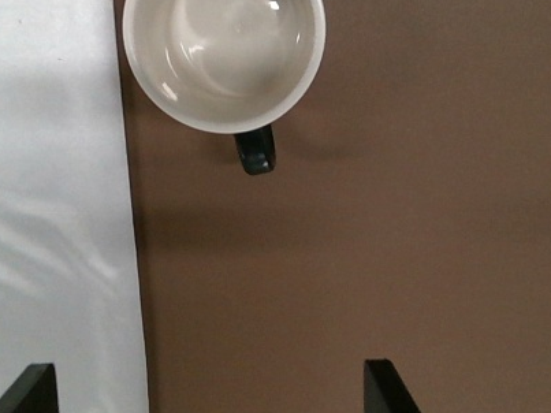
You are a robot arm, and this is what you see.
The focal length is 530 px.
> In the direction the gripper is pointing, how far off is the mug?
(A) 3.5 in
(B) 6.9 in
(B)
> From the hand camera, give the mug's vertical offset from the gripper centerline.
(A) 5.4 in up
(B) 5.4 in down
(A)
